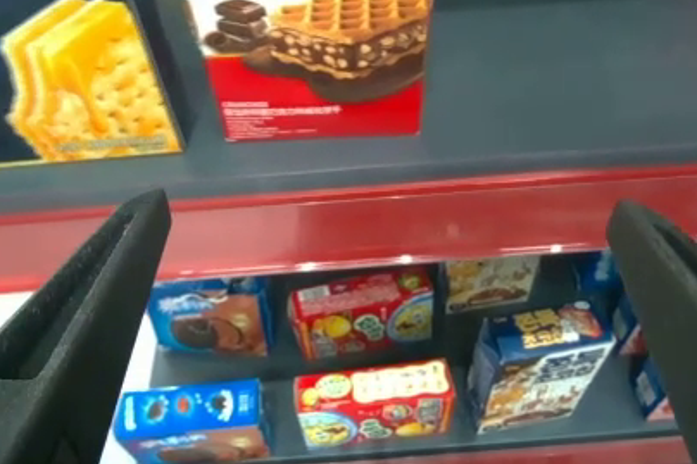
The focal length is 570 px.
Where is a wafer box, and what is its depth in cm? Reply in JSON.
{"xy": [316, 25], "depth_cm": 22.5}
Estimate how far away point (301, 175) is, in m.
0.252
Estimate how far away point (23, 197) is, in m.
0.252
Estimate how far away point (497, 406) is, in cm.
50.8
